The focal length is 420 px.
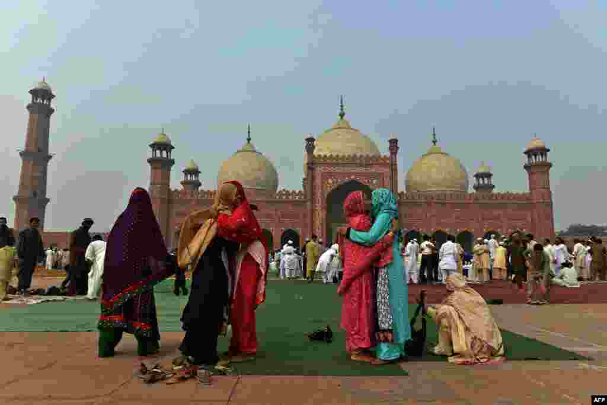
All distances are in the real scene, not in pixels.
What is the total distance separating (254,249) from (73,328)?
8.17ft

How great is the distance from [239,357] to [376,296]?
1.10 meters

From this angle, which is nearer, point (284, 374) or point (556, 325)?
point (284, 374)

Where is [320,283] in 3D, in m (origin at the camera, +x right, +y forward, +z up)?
(0.49, 12.30, -2.37)

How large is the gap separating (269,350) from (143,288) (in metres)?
1.10

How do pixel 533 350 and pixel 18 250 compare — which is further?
pixel 18 250

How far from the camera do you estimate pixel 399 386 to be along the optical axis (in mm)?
2416

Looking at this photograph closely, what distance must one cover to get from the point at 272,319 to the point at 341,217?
22.1 metres

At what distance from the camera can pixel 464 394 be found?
2.27 metres

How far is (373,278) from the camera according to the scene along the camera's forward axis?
10.6ft

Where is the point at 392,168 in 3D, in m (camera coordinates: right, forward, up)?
(5.47, 26.05, 2.12)

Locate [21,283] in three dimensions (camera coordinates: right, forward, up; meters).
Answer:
(-5.31, 7.93, -1.52)

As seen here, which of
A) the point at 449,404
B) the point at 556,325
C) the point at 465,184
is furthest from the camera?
the point at 465,184

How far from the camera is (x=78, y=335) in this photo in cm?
402

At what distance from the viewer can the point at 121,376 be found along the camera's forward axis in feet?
8.51

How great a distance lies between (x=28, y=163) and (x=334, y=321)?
3182 centimetres

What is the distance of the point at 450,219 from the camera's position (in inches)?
1059

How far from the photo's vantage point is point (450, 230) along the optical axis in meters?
26.7

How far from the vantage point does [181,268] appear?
128 inches

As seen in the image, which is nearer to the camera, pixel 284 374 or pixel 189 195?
pixel 284 374

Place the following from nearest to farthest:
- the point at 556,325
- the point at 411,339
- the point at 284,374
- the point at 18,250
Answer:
the point at 284,374 → the point at 411,339 → the point at 556,325 → the point at 18,250

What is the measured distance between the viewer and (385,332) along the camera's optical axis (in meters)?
3.06

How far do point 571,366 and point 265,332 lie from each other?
259cm
